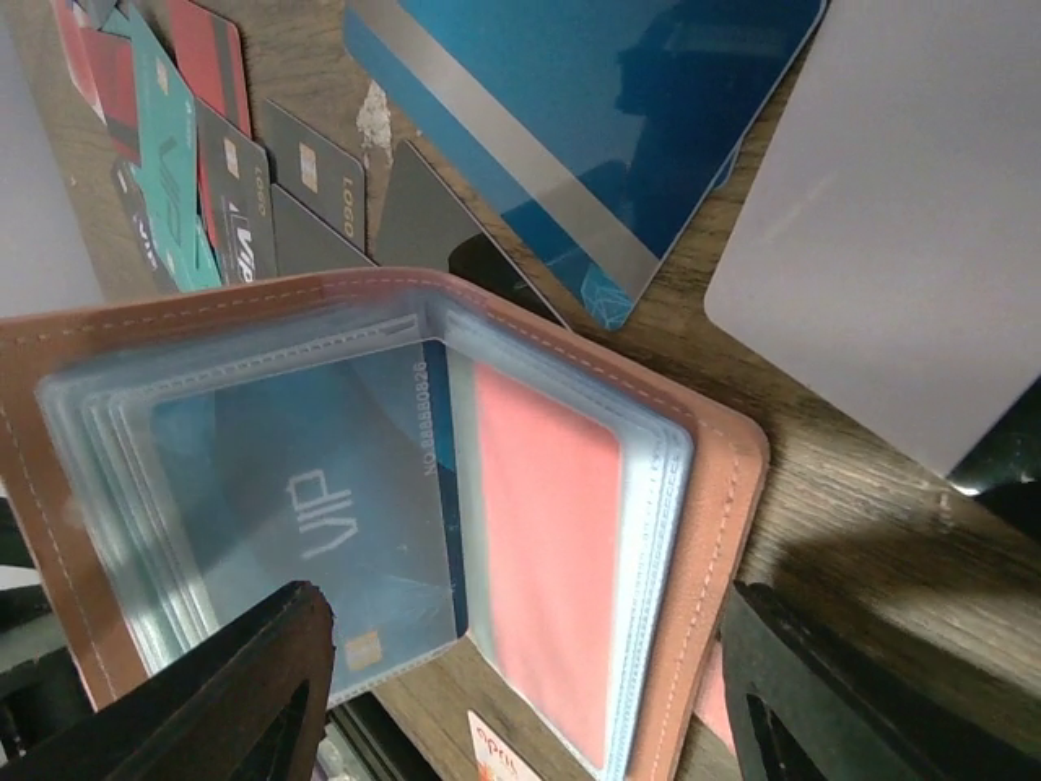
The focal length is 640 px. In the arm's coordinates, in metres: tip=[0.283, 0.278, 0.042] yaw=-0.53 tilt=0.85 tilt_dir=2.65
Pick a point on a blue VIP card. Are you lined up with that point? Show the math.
Blue VIP card: pixel (597, 137)
Going straight down, the gripper lands at: (612, 563)
Offset right in the image ≈ -0.014 m
Offset up in the image ≈ 0.066 m
Image right, in the arm's axes = (cos(yaw), sin(yaw)) = (cos(-0.53), sin(-0.53)) = (0.863, -0.506)
Image up, in the arm's axes = (-sin(yaw), cos(yaw)) = (0.506, 0.863)
Move = offset right · image right + offset up · image up = -0.014 · (0.863, -0.506) + 0.066 · (0.506, 0.863) = (0.021, 0.064) m
New position = tip + move = (0.283, 0.278) + (0.021, 0.064) = (0.304, 0.342) m
Distance to move = √(0.021² + 0.064²) = 0.067 m
Lined up (within 0.02 m)? 0.067 ≥ 0.02, so no
